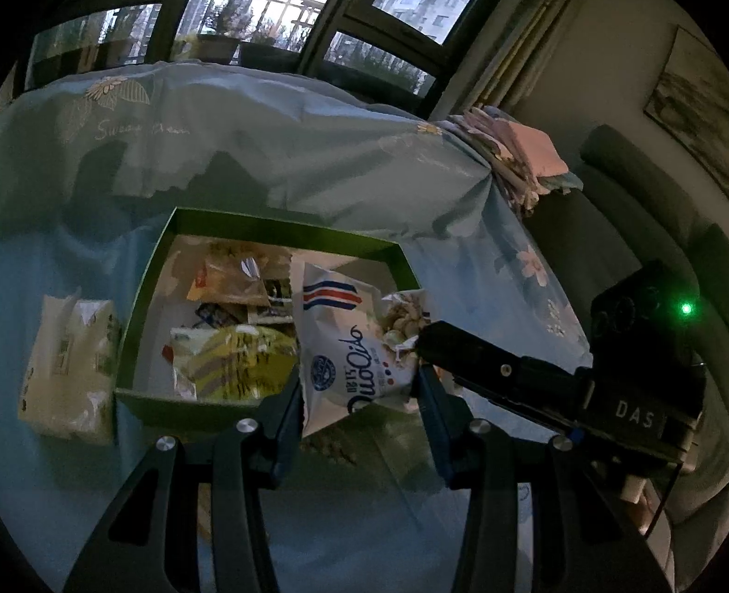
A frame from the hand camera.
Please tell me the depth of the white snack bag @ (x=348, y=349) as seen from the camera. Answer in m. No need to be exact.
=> Estimated at 0.11 m.
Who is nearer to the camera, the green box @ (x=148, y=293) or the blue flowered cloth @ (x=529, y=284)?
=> It's the green box.
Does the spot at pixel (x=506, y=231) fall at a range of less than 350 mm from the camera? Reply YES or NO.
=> NO.
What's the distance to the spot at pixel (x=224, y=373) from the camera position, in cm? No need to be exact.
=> Roughly 18 cm.
